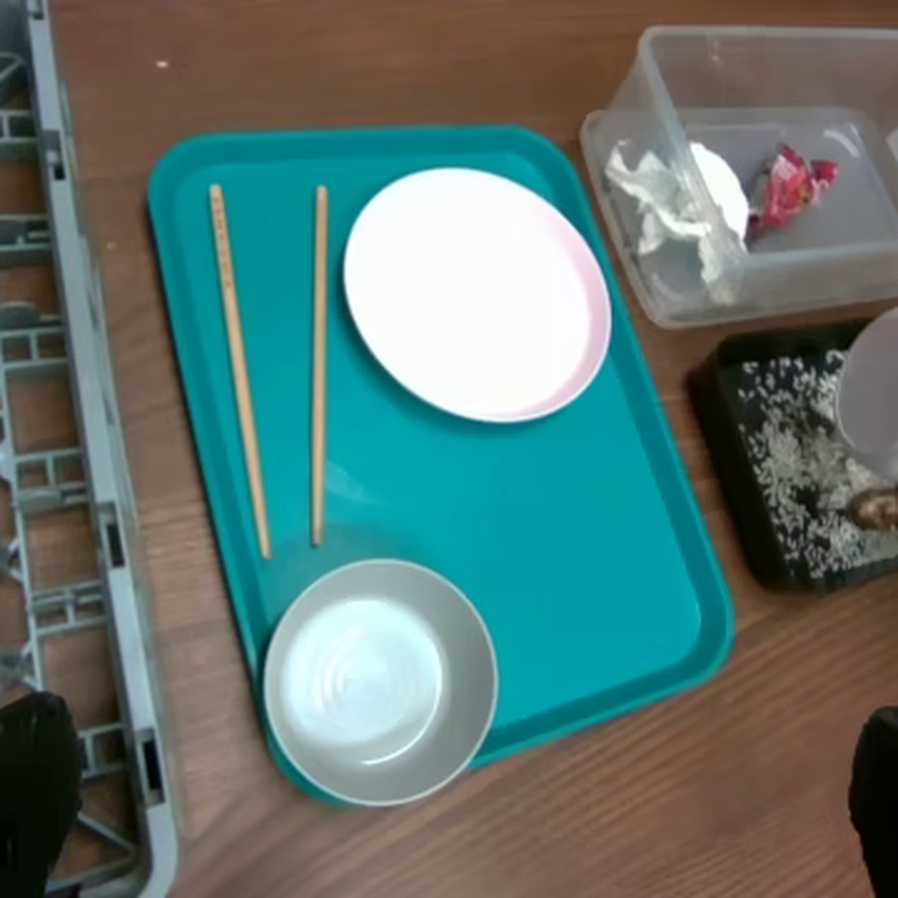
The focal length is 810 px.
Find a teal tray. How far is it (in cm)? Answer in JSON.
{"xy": [542, 510], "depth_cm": 52.0}
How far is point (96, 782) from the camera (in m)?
0.39
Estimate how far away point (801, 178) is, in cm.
66.7
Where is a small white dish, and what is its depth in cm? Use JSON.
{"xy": [475, 275], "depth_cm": 55.5}
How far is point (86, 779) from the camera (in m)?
0.39
